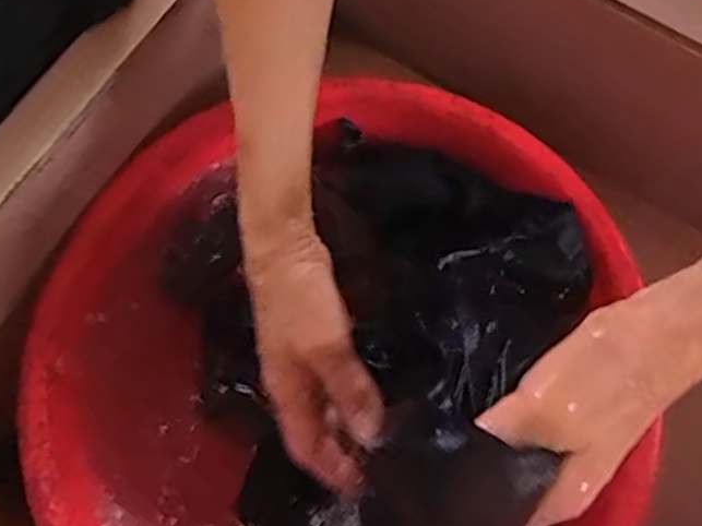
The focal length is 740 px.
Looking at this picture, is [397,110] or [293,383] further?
[397,110]

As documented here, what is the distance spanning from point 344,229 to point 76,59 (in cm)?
19.4

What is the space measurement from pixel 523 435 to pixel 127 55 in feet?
1.003

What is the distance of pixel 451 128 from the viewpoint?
0.486 metres

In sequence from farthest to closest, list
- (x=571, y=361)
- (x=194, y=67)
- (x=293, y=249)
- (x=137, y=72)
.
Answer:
(x=194, y=67)
(x=137, y=72)
(x=293, y=249)
(x=571, y=361)

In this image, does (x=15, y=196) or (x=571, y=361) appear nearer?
(x=571, y=361)

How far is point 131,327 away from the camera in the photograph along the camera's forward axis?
18.92 inches

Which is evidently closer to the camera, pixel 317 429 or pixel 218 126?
pixel 317 429

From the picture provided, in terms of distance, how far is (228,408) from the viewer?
0.494 meters

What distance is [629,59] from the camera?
0.486m

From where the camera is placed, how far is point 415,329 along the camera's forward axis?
0.487 m

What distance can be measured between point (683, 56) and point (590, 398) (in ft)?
1.010

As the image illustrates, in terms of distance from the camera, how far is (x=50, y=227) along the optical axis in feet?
1.493

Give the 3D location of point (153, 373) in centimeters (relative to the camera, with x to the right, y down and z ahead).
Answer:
(-12.2, 6.8, 48.2)

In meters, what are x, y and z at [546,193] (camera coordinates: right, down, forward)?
(0.127, -0.045, 0.470)

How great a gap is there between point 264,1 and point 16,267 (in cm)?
22.2

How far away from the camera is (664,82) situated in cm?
48.0

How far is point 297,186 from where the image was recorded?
1.264ft

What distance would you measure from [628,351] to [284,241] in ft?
0.595

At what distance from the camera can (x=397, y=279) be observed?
19.51 inches

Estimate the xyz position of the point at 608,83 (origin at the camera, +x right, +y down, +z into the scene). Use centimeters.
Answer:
(17.8, -12.4, 49.3)

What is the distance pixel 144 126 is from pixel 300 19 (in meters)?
0.163

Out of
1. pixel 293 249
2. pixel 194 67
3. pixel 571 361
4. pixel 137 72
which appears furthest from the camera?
pixel 194 67
